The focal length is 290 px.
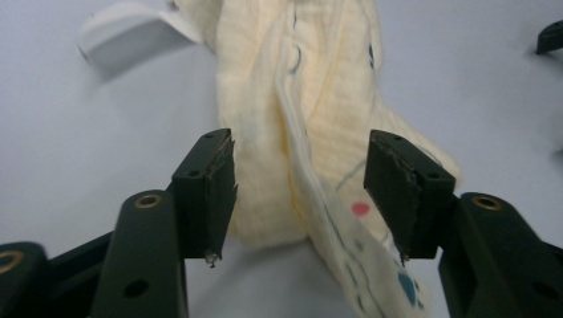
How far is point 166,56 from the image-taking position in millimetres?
183

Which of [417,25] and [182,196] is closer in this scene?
[182,196]

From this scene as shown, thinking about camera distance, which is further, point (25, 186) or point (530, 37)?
point (530, 37)

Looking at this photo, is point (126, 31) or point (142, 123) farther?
point (126, 31)

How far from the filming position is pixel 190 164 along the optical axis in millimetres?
82

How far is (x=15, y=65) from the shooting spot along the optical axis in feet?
0.54

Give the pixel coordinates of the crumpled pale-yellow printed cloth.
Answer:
[312,111]

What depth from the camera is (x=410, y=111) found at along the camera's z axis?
0.631 ft

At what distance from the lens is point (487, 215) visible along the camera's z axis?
67mm

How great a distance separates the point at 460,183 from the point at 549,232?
2.36 inches

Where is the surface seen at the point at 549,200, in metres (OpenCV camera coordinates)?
(0.170, 0.026, 0.181)

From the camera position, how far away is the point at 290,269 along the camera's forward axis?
14.5 cm

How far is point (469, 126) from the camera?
0.639 feet

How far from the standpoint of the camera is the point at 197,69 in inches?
7.20

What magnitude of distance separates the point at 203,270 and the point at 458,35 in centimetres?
25.2

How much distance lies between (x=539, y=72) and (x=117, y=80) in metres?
0.31

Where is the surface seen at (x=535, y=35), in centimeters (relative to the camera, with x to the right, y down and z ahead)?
(21.3, -10.4, 24.0)

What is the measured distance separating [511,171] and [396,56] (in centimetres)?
10.9
